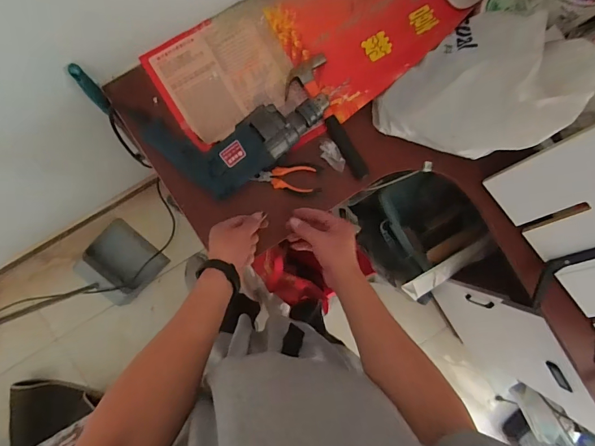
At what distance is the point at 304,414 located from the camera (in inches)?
14.52

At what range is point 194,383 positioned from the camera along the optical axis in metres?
0.46

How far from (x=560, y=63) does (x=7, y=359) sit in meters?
1.98

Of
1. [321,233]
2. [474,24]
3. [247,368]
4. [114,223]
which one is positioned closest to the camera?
[247,368]

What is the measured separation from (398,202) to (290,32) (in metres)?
0.67

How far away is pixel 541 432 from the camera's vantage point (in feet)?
3.76

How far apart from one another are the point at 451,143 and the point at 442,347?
1243 millimetres

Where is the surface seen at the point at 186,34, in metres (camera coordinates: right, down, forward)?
(-0.201, -0.340, 0.676)

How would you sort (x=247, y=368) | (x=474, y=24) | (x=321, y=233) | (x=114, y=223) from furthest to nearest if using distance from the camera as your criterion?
(x=114, y=223) > (x=474, y=24) > (x=321, y=233) > (x=247, y=368)

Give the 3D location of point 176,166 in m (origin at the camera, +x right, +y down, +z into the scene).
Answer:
(-0.210, -0.098, 0.650)

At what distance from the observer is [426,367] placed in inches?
18.93

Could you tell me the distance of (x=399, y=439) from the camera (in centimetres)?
34.4

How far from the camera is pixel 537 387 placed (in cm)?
104.5

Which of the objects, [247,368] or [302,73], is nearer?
[247,368]

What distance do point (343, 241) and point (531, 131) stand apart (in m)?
0.32

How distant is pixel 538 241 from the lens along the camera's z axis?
0.71m

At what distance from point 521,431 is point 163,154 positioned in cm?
160.8

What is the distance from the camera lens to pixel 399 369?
48.8 cm

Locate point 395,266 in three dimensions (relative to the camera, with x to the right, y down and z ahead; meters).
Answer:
(0.337, 0.149, 1.278)

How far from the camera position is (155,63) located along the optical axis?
66.8 cm

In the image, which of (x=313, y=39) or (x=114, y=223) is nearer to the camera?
(x=313, y=39)

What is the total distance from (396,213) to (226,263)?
2.632 feet
